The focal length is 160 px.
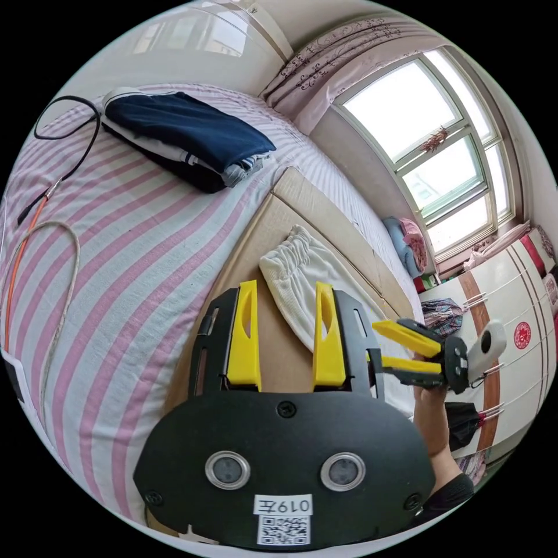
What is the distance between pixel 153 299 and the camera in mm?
188

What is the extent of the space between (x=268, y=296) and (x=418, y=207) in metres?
3.45

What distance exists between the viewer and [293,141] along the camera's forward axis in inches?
38.47

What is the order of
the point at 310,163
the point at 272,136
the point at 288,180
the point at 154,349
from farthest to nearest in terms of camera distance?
the point at 310,163 → the point at 272,136 → the point at 288,180 → the point at 154,349

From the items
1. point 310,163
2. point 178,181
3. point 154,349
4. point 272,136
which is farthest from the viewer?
point 310,163

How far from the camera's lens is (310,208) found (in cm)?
57.7

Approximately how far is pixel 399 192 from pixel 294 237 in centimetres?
268.1

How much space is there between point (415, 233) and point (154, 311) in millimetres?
2673

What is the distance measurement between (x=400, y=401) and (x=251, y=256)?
0.85 m

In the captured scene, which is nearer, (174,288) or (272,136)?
(174,288)

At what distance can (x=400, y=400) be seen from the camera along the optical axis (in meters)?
0.51

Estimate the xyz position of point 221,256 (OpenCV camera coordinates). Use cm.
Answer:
(-10.8, -5.0, 28.7)

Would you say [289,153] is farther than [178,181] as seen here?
Yes

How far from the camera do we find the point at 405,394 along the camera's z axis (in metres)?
0.57

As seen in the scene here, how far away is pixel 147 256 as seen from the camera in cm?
20.0

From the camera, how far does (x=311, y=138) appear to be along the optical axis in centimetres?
156.0

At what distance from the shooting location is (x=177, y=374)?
16.9cm

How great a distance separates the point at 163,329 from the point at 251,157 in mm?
413

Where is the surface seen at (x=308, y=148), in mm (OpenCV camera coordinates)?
(252, -1230, 1178)

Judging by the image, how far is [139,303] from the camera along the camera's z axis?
0.567ft

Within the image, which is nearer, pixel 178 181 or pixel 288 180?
pixel 178 181

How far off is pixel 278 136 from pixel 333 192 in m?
0.55

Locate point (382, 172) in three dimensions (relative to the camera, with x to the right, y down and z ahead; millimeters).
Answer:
(1464, -1588, 1754)
